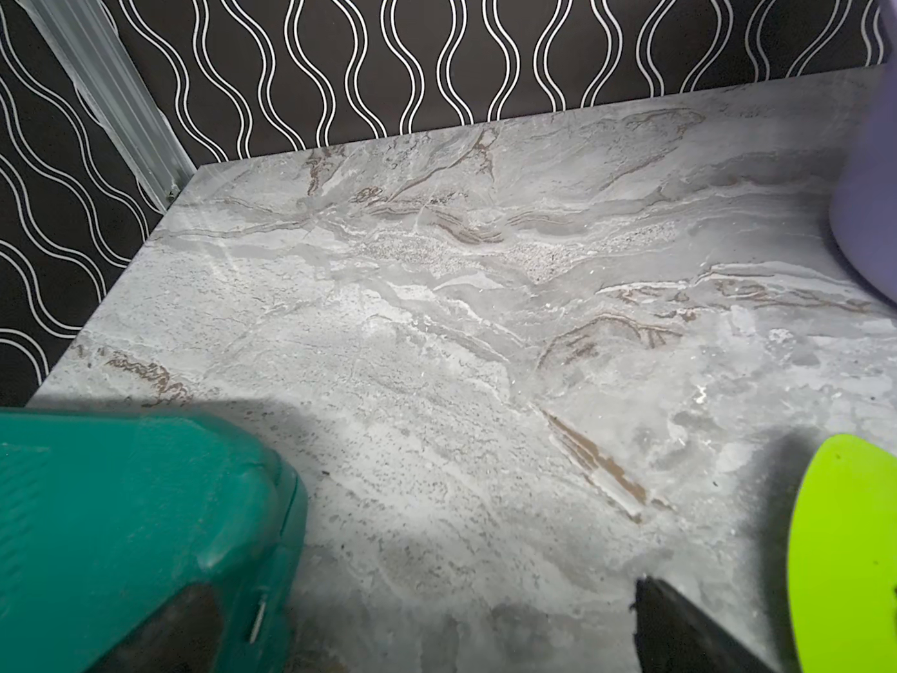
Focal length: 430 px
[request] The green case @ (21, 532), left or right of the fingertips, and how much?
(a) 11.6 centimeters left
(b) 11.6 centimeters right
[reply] a
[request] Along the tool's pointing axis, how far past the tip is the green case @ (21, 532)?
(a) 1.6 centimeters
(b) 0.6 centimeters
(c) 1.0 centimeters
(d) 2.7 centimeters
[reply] d
